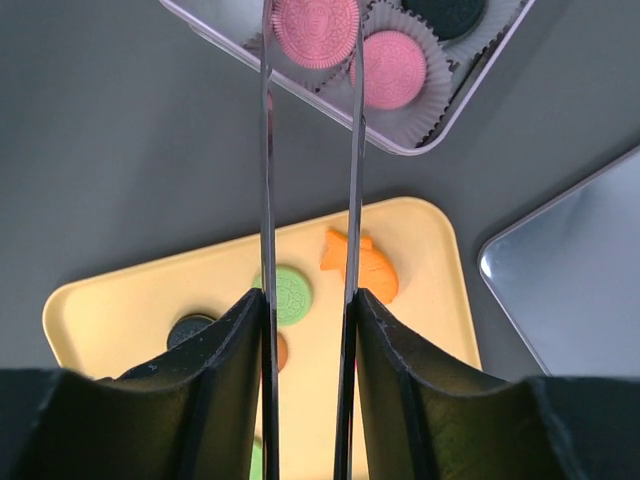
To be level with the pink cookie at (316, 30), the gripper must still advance 3.6 in.
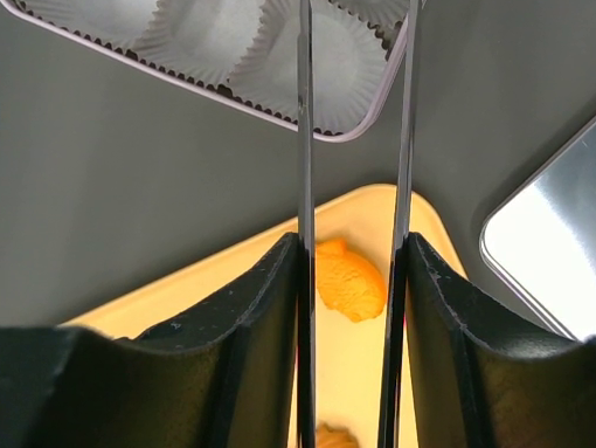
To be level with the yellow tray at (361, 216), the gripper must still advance 2.8 in.
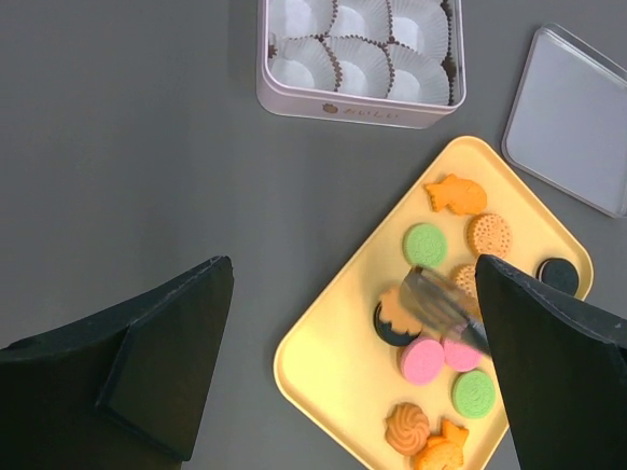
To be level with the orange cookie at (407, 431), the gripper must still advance 0.3 in.
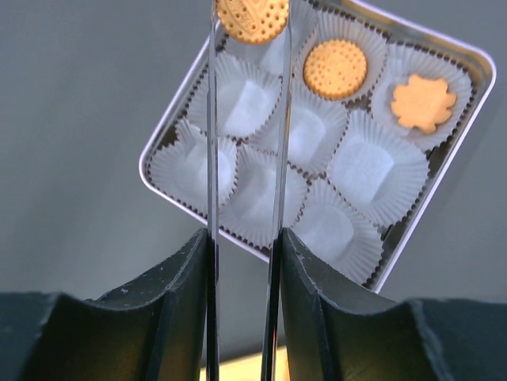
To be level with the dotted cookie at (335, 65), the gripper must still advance 6.0 in.
